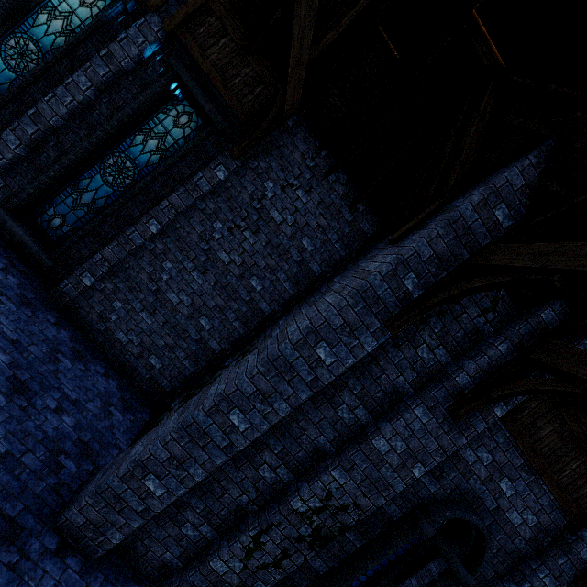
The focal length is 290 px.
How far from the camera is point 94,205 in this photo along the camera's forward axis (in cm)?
694

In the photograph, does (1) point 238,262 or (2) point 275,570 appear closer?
(2) point 275,570

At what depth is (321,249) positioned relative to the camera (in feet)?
23.1

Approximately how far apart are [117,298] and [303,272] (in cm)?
439

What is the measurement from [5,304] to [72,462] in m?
3.34

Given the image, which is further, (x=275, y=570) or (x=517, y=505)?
(x=517, y=505)

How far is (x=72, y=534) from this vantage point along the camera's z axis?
4.06 metres

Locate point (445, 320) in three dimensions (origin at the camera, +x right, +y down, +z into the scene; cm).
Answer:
(224, 40, 434)

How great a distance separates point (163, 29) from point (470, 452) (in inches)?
388

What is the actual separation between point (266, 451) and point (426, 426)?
2.37 metres

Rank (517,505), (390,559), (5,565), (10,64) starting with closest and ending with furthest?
(5,565)
(517,505)
(390,559)
(10,64)

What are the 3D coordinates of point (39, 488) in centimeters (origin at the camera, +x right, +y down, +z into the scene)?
(-363, 279, 420)

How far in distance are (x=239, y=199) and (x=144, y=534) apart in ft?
20.8

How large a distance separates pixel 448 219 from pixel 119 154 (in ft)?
23.4

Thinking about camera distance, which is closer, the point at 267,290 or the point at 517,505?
the point at 517,505

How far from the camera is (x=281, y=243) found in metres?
6.96

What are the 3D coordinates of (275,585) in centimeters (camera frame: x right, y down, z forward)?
(-29, 474, 476)

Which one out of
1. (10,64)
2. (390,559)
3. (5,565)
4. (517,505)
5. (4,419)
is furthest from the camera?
(10,64)

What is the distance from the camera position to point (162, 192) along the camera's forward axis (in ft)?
22.3

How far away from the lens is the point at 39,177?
6.45 meters

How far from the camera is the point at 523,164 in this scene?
3803 mm

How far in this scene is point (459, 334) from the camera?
4387 mm

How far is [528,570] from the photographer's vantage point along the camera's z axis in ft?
16.2
